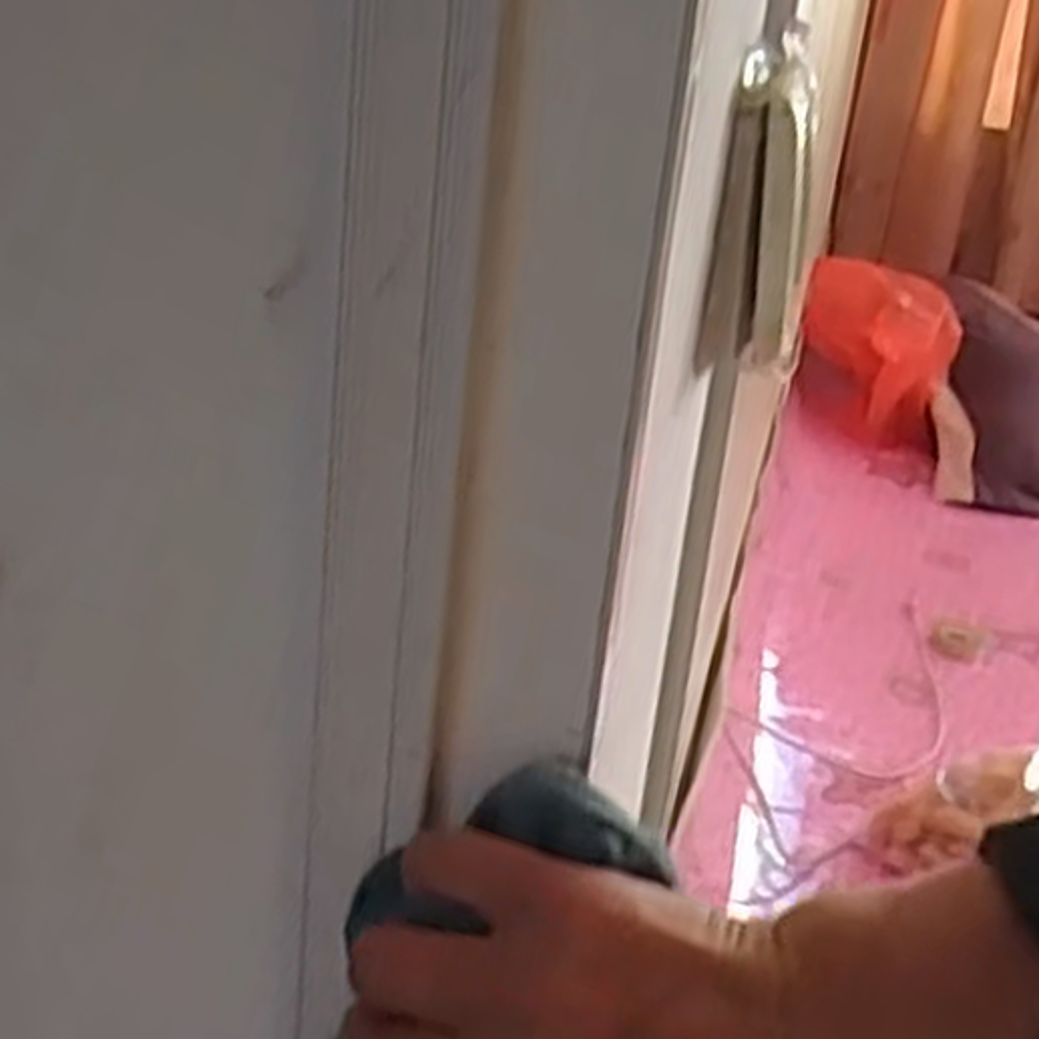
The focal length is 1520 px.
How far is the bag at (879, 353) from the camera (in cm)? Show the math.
Edges: (880, 263), (880, 449)
Actual span: about 20.4 cm
Span in pixels = 449 - 263 = 186 px
Distance from the camera = focal length * actual span / span in pixels = 1520 * 20.4 / 186 = 166.7 cm
